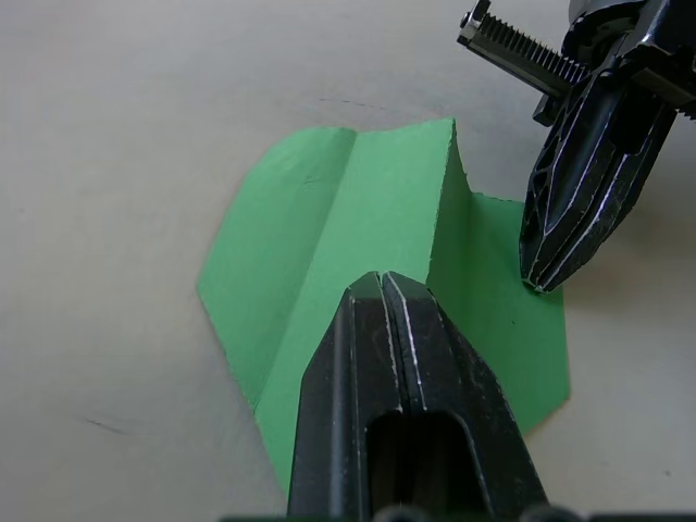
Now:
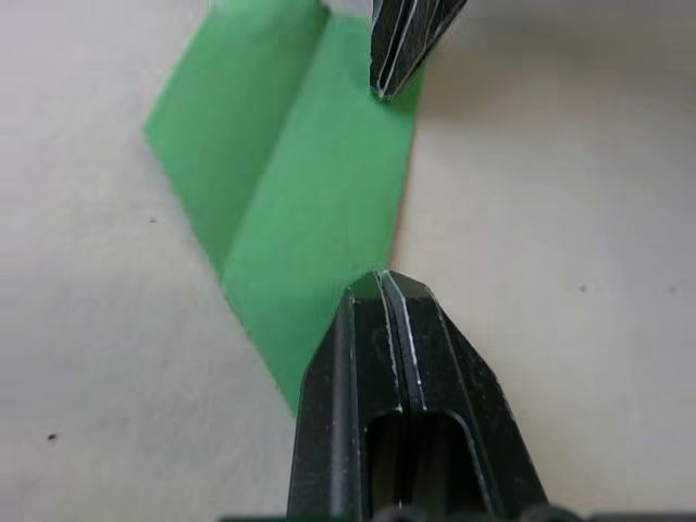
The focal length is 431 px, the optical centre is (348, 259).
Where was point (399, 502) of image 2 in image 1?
on the gripper
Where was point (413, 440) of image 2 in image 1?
on the gripper
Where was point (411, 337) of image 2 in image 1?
on the gripper
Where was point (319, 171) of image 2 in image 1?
hidden
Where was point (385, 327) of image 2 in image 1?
on the gripper
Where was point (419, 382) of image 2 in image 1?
on the gripper
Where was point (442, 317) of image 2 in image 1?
on the gripper
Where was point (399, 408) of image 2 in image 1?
on the gripper
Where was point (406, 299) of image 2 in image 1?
on the gripper
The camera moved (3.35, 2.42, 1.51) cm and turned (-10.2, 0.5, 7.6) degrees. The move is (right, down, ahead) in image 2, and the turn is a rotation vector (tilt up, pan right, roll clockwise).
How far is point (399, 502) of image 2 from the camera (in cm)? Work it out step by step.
Match in image 1: it moves with the camera, so can't triangulate
Depth by eye ≈ 6.4 cm
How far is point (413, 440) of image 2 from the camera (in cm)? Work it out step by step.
Match in image 1: it moves with the camera, so can't triangulate
Depth by eye ≈ 6.0 cm
